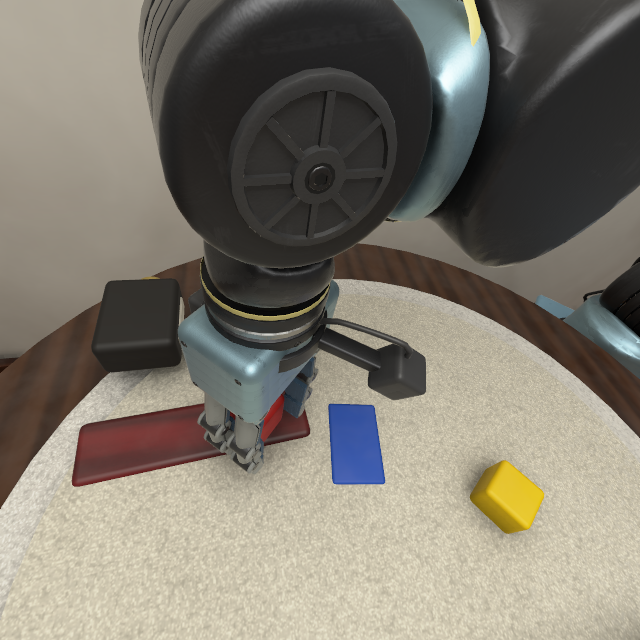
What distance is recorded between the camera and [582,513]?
1.126 feet

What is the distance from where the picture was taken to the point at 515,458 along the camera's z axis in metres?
0.370

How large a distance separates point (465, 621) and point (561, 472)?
0.624ft

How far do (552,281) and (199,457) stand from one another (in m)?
1.561

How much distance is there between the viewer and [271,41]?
6.5cm

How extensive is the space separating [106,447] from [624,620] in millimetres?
485

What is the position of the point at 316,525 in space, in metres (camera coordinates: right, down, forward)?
(-0.003, 0.185, 0.301)

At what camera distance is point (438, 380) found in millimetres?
419

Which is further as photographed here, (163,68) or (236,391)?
(236,391)

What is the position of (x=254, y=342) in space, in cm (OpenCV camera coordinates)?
(-3.1, 1.1, 15.8)

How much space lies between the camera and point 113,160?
0.690 metres

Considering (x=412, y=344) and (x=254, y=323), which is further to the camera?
(x=412, y=344)

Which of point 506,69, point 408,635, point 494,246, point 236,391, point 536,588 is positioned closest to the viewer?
point 506,69

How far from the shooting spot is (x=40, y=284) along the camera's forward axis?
0.889 metres

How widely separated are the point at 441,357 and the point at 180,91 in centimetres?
43.1

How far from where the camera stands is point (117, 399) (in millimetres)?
351

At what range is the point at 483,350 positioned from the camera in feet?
1.512

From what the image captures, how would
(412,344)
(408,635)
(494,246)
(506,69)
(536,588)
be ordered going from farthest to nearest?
1. (412,344)
2. (536,588)
3. (408,635)
4. (494,246)
5. (506,69)

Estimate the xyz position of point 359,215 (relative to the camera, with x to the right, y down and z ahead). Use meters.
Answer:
(0.012, -0.032, 0.104)

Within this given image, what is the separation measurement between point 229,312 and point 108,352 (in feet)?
0.774

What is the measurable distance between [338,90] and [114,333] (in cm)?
32.7

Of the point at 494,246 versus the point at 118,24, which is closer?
the point at 494,246

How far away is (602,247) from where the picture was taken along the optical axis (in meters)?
1.286
